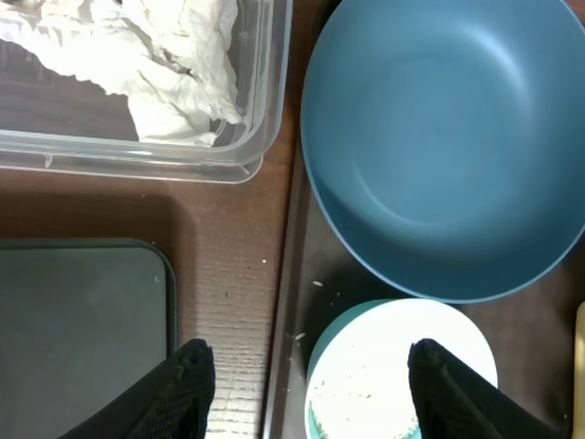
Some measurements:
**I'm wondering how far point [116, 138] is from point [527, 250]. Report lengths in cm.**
26 cm.

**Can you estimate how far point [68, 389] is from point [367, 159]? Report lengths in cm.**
23 cm.

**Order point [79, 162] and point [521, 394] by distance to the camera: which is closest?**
Point [79, 162].

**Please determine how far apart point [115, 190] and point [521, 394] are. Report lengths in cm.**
32 cm.

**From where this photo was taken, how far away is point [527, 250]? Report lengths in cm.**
24 cm.

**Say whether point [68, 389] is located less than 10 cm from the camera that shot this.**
No.

